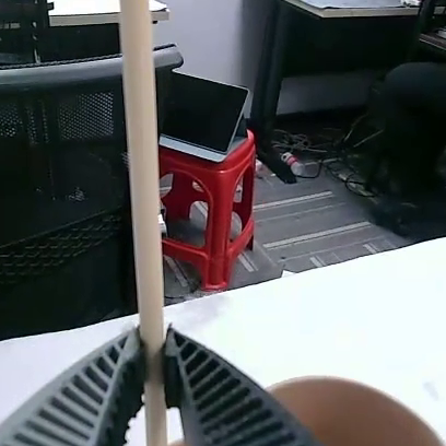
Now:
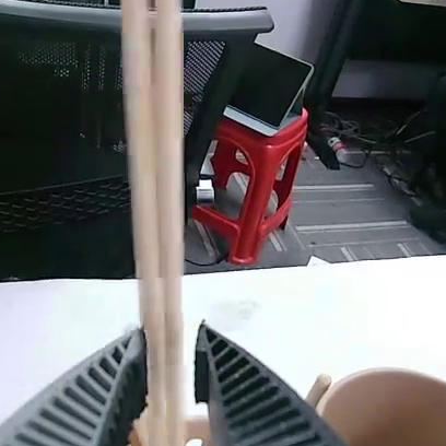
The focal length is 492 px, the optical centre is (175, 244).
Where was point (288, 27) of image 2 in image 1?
[221, 57]
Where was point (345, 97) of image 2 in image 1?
[290, 113]
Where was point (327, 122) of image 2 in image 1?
[277, 140]
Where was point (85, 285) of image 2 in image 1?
[37, 341]
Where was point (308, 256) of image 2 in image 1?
[280, 271]
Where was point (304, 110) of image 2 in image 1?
[249, 132]
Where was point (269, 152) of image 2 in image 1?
[222, 177]
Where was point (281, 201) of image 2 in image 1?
[244, 222]
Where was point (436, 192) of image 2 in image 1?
[392, 189]
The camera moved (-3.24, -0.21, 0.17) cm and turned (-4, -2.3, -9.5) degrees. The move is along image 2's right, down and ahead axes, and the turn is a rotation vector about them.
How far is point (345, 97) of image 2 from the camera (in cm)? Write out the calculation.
Match in image 1: (290, 113)
Lens distortion: small
With the camera's turn undone = (290, 113) rotated by (4, 2.3, 9.5) degrees = (337, 97)
Parallax in x = 337 − 345 = -8 px, too small to triangulate
Estimated depth ≈ 208.5 cm
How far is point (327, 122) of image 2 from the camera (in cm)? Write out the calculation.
Match in image 1: (277, 140)
Lens distortion: small
With the camera's turn undone = (277, 140) rotated by (4, 2.3, 9.5) degrees = (319, 123)
Parallax in x = 319 − 327 = -8 px, too small to triangulate
Estimated depth ≈ 208.5 cm
